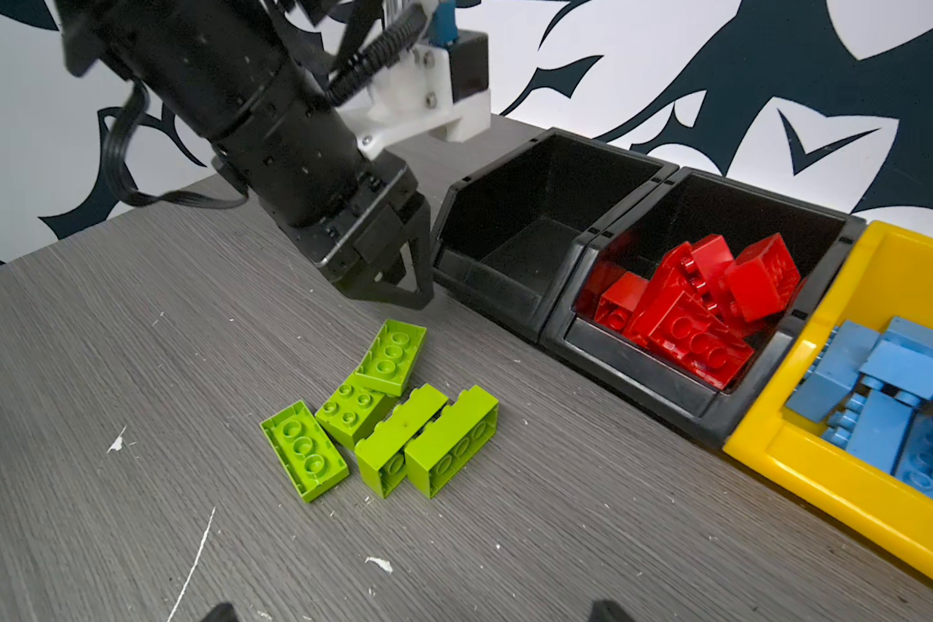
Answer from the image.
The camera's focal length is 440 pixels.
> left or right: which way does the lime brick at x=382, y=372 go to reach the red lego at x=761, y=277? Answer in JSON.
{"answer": "right"}
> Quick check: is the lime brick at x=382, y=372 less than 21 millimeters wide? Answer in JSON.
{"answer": false}
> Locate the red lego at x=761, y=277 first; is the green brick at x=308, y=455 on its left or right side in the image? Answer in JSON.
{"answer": "left"}
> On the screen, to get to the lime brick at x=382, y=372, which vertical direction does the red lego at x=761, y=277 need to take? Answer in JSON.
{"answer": "down"}
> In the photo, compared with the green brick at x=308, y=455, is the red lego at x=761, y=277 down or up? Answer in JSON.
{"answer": "up"}
